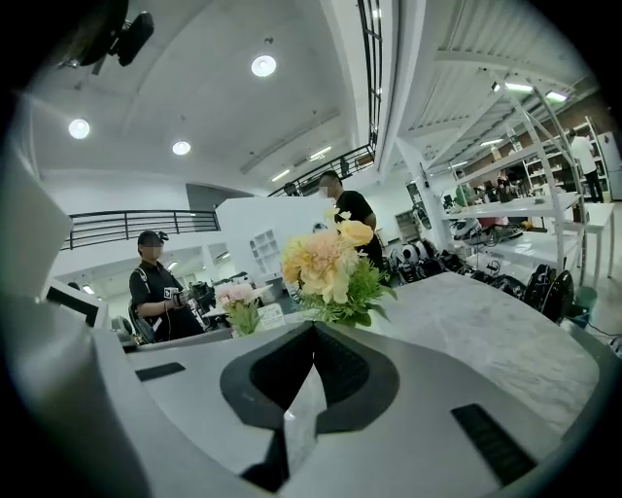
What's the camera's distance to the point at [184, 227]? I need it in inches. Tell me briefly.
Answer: The distance from the camera to the point at [184, 227] is 145.5 inches.
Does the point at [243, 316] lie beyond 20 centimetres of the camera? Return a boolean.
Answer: True
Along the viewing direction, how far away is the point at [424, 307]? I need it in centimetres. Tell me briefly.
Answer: The range from the camera to the point at [424, 307] is 38.3 centimetres.
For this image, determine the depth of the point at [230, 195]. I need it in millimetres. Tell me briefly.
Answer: Relative to the camera, the point at [230, 195] sits at a depth of 5968 millimetres.
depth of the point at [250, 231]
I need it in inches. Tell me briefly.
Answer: The camera sees the point at [250, 231] at a depth of 164.7 inches.
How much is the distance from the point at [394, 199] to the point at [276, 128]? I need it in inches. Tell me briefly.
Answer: The distance separating the point at [394, 199] and the point at [276, 128] is roughly 216.6 inches.
